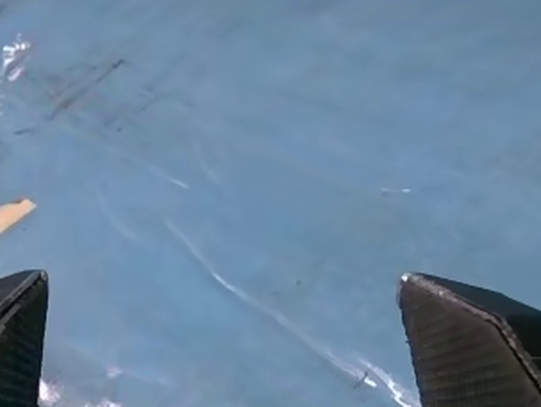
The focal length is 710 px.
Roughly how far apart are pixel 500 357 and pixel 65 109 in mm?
319

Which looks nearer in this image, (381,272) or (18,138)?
(381,272)

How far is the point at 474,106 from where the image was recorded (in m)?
0.276

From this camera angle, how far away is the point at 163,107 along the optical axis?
0.336 m

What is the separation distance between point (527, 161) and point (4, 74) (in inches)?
12.13

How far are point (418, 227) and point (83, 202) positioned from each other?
140mm

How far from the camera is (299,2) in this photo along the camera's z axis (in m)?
0.378

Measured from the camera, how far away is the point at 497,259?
22.0cm

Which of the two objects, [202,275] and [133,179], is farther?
[133,179]

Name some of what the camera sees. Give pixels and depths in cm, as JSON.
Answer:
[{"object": "small beige scrap", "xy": [4, 216], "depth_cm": 30.5}]

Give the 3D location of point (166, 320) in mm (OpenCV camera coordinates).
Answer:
(-35, 40, 234)

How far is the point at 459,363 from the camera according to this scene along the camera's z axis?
9.2cm

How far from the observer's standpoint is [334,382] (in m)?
0.200

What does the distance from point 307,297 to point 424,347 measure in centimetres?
12.4

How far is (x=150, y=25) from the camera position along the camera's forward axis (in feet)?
1.340

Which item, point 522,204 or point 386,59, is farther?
point 386,59

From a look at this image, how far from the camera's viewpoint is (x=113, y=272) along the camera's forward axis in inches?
10.17

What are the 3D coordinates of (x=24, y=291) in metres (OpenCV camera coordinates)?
(-0.032, 0.012, 0.088)
